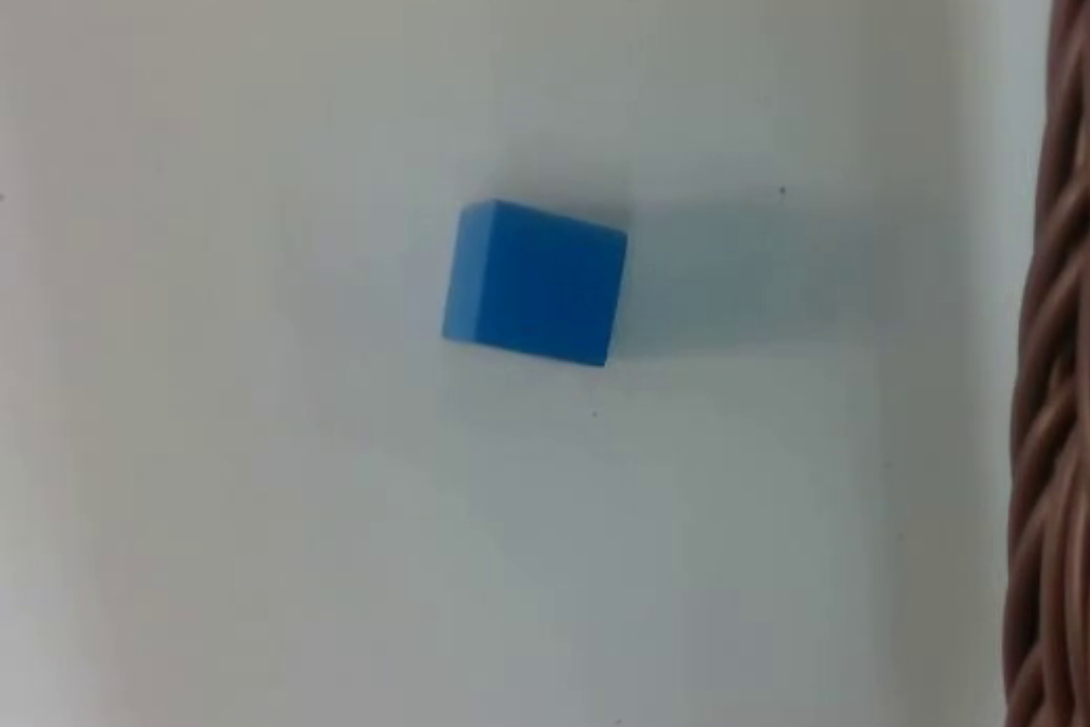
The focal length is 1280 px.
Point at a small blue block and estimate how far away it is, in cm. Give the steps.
Location: (538, 282)
Endpoints: (452, 264), (617, 297)
Size in the image = sqrt((617 - 452)^2 + (297 - 264)^2) = 168 px
Actual size: about 3.7 cm
Distance from the camera = focal length * actual size / size in the image = 1280 * 3.7 / 168 = 28.2 cm
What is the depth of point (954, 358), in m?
0.335
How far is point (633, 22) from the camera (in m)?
0.295
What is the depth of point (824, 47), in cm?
31.4
